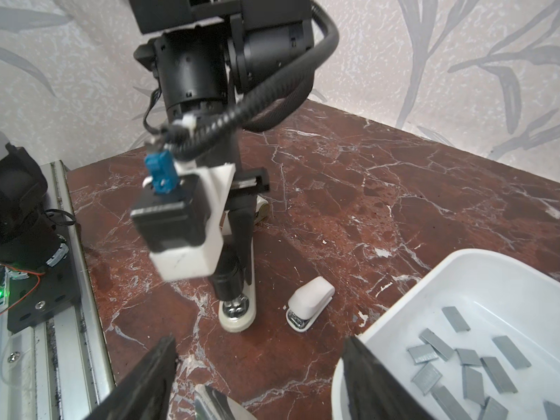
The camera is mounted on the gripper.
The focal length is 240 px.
(1) Which one's further back, the point at x=203, y=223 or the point at x=506, y=55?
Solution: My answer is the point at x=506, y=55.
(2) Seen from the camera, which is farther off, the point at x=501, y=322 or the point at x=333, y=217?
Solution: The point at x=333, y=217.
(3) Report the depth value at the point at x=55, y=18. Use centimeters.
Solution: That's 41.4 centimeters.
(4) From where this photo was taken, how far away is the point at x=259, y=282 (centimeters)?
Solution: The camera is 30.2 centimeters from the point at x=259, y=282.
(5) Determine whether the point at x=186, y=16 is located at a distance greater than 30 centimeters from the camera. Answer yes or no.
Solution: No.
